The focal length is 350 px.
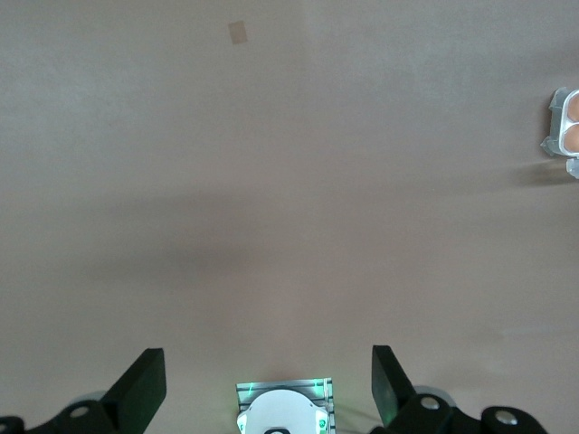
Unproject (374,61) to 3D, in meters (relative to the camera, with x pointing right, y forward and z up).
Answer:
(0.124, 0.531, 0.242)

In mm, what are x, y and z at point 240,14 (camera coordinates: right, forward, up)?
(-77, 514, 305)

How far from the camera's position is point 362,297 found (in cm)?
64.9

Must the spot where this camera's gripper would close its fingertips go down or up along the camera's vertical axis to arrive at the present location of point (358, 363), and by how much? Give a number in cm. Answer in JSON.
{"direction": "down", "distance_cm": 21.9}

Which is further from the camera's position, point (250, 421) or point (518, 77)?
point (250, 421)

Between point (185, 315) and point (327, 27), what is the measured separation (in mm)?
552

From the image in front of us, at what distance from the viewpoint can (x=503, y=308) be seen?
2.141 ft

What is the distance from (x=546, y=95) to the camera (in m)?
0.542

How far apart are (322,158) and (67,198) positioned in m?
0.443

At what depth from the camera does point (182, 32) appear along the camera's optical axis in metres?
0.522

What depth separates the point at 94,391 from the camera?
2.370 ft

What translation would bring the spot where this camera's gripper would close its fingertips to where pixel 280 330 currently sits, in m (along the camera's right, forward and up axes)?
(-0.012, 0.508, -0.148)

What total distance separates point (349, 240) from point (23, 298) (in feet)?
2.044

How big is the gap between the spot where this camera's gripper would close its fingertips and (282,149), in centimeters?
44.5

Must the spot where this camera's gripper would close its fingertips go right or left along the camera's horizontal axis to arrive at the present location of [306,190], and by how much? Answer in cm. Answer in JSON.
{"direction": "right", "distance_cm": 3.4}

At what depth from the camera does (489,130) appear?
559 mm

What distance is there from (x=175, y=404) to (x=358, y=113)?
67.9cm

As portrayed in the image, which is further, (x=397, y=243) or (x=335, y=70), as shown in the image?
(x=397, y=243)

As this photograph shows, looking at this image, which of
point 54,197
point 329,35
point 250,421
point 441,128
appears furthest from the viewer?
point 250,421

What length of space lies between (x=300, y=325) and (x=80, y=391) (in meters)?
0.484

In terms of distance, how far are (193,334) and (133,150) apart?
1.174 feet

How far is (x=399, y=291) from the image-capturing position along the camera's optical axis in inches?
25.37

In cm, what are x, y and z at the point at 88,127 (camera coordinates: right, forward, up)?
(-33.1, 56.4, 15.2)

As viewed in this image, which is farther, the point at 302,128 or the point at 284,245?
the point at 284,245

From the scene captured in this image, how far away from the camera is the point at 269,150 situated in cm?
57.2

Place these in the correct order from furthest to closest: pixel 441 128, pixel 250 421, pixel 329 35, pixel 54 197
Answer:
1. pixel 250 421
2. pixel 54 197
3. pixel 441 128
4. pixel 329 35

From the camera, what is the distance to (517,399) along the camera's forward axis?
2.339 ft
